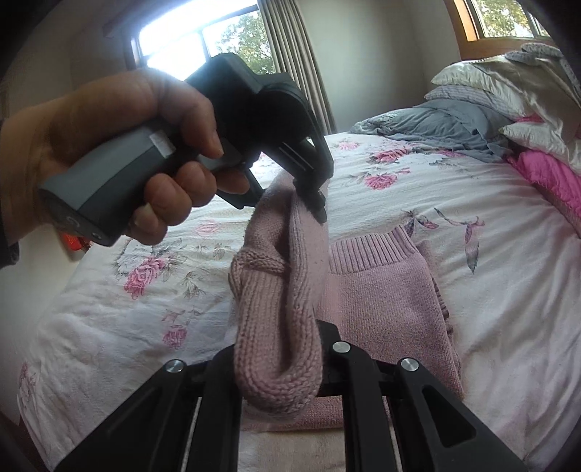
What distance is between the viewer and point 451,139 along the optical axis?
57.3cm

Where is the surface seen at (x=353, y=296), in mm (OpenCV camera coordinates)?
(83, 65, 283)

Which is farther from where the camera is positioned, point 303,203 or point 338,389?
point 303,203

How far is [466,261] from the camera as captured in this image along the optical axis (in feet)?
0.840

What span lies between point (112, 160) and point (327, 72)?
1885 millimetres

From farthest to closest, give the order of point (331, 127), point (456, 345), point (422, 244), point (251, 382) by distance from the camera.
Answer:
point (331, 127), point (422, 244), point (456, 345), point (251, 382)

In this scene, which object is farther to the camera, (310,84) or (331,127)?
(331,127)

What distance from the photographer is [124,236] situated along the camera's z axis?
0.560 meters

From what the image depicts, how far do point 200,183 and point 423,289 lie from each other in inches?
10.10

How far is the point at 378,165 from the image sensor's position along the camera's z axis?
57.7 centimetres

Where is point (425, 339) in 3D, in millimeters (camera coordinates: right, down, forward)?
(145, 99, 192)

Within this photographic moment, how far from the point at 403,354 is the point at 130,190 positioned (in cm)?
26.0

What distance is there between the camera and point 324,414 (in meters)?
0.170

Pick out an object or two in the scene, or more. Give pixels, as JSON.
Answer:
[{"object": "pink sweater", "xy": [280, 320]}, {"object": "bed", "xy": [490, 254]}]

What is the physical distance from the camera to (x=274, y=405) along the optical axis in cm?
6.0

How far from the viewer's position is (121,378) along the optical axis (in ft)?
0.687

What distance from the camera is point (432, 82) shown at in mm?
735
